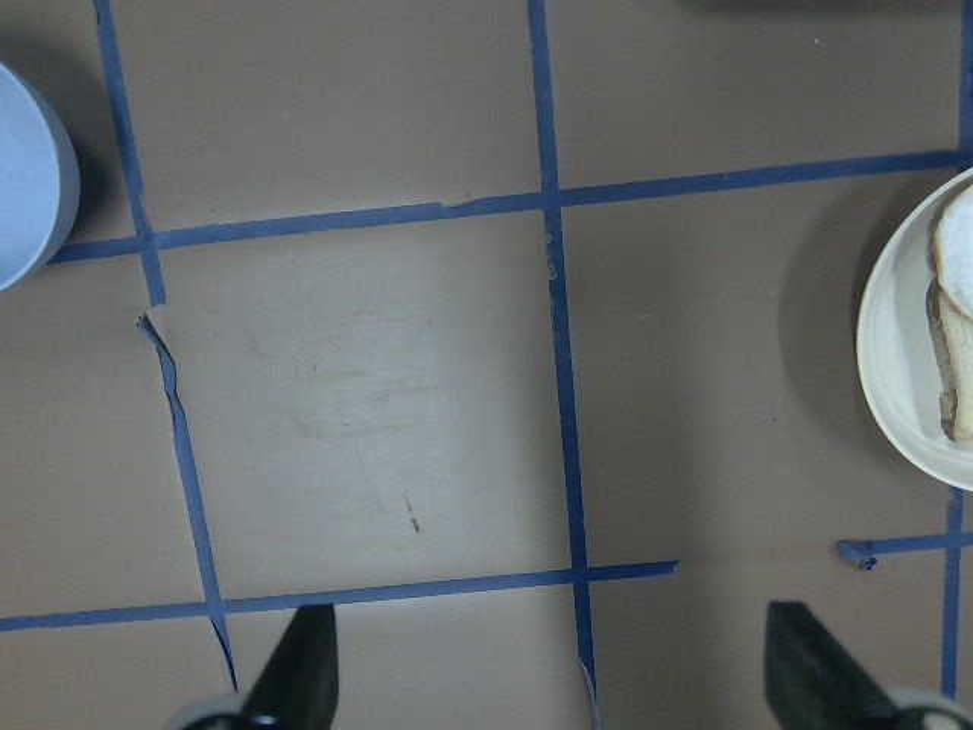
What's the straight-line gap from fingertip to the blue bowl seen at <23, 184>? Tell me briefly.
Looks like 16 in.
